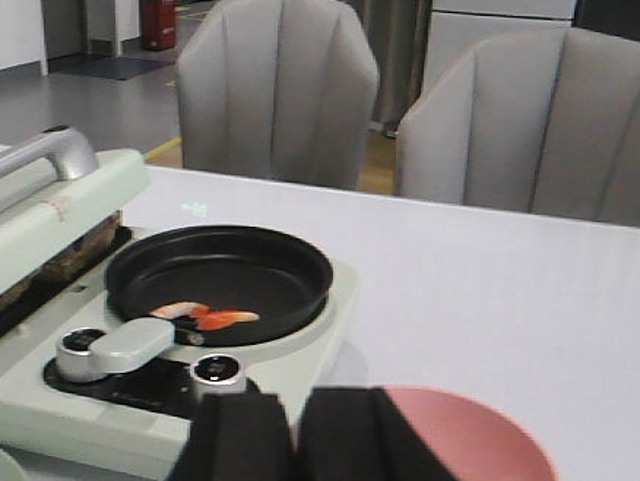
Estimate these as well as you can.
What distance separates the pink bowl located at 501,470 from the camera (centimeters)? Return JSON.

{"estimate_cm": 38.6}

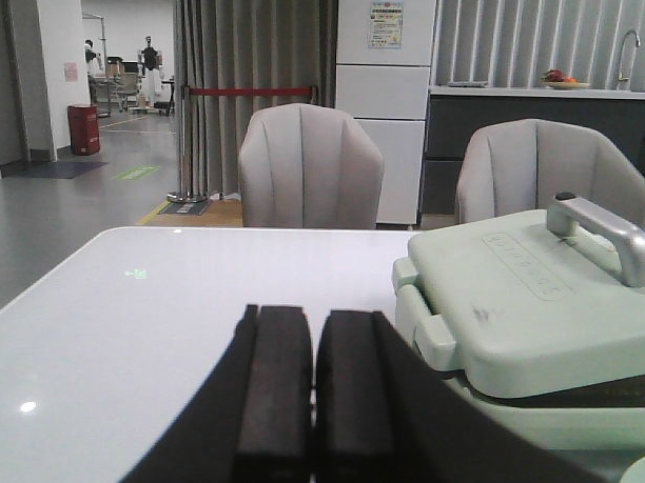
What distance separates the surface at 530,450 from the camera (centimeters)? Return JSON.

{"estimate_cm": 6.8}

